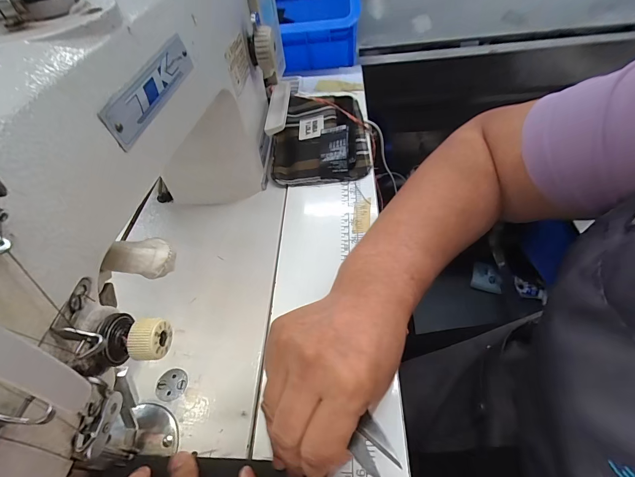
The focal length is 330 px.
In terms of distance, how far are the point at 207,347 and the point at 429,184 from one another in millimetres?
241

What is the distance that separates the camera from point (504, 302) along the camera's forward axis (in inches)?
42.41

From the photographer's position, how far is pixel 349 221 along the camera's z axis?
35.9 cm

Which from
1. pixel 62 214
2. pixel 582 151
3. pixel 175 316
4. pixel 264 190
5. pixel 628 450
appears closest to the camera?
pixel 62 214

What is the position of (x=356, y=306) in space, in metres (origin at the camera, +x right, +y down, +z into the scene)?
(0.027, 0.046, 0.221)

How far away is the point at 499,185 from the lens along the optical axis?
11.58 inches

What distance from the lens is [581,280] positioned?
215mm

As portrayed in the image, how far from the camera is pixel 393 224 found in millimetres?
271

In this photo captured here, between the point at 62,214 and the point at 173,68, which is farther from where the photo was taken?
the point at 173,68

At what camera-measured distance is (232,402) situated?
251 mm

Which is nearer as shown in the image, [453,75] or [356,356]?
[356,356]

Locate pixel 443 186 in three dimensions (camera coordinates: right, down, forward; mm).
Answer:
(111, -46, 288)

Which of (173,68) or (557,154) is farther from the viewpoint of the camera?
(557,154)

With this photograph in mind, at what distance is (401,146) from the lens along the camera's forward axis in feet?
4.161

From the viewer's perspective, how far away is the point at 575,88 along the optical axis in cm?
25.9

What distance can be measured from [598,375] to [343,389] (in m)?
0.145

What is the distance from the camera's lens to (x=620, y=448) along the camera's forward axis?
16.7cm

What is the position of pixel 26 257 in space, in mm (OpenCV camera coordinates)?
(-106, 7, 120)

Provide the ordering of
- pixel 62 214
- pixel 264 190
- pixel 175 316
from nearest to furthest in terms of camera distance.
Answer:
1. pixel 62 214
2. pixel 175 316
3. pixel 264 190

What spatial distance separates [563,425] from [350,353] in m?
0.141

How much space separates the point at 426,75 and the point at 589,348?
2.294 feet

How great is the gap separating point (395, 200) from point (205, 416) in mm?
236

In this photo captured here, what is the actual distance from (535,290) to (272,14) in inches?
43.12
